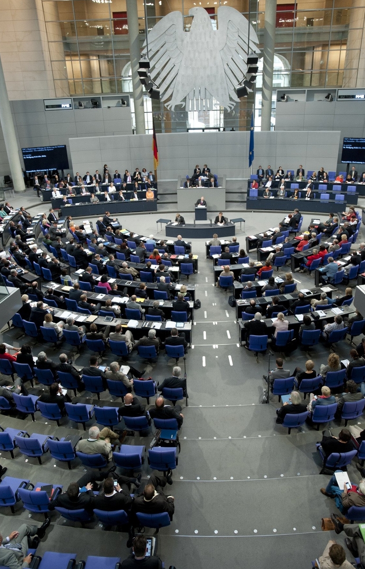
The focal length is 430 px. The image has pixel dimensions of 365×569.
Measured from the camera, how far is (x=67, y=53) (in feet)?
91.4

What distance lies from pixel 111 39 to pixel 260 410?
2687 centimetres

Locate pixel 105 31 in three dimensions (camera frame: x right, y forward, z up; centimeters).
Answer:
(-491, 2727, 1612)

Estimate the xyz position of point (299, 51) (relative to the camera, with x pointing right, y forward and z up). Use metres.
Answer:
(7.36, 26.87, 14.69)

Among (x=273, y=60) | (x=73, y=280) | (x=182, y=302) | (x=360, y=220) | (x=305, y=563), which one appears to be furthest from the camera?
(x=273, y=60)

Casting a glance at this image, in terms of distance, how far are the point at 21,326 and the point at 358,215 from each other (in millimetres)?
14202

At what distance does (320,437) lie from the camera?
25.4 feet

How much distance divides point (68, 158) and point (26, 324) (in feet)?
62.5

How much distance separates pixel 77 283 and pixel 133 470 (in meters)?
7.19

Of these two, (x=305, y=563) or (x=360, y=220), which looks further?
(x=360, y=220)

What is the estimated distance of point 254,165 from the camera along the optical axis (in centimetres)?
2598

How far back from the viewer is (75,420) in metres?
7.99

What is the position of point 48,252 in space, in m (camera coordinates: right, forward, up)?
(-5.40, 17.40, 1.30)

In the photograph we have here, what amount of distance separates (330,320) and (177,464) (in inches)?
225

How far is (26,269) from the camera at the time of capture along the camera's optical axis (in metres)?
15.2

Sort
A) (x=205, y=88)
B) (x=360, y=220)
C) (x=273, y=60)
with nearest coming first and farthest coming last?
(x=360, y=220)
(x=205, y=88)
(x=273, y=60)

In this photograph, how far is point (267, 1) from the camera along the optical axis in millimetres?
23969

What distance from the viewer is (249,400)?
8865 mm

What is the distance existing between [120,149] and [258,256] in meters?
13.4

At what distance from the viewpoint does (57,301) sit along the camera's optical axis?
12036mm

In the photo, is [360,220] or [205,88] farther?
[205,88]

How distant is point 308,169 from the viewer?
25.2 meters

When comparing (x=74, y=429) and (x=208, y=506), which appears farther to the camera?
(x=74, y=429)
